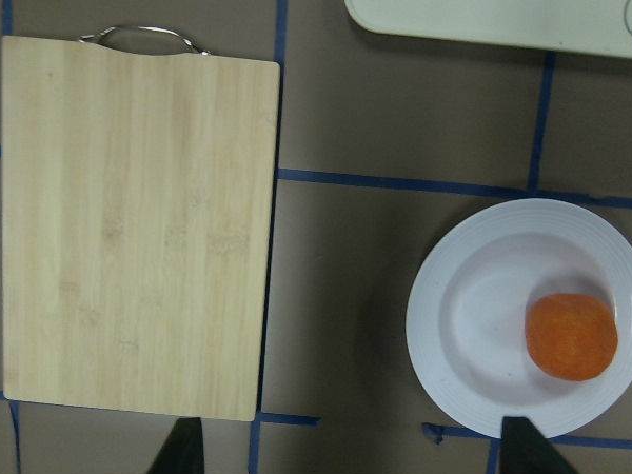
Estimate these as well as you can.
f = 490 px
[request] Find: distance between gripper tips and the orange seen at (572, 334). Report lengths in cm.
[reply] That's about 33.2 cm.
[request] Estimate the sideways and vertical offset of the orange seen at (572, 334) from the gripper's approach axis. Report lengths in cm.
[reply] Go 21.2 cm to the right and 3.8 cm down.
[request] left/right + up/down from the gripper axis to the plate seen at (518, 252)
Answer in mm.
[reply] To line the gripper up with the plate seen at (518, 252) in its own frame, it should move 184 mm to the right and 28 mm up.
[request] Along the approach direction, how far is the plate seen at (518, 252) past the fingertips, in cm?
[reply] Roughly 30.1 cm ahead of the tips.
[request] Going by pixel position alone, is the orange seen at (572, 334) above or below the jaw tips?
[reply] In the shot, the orange seen at (572, 334) is above the jaw tips.
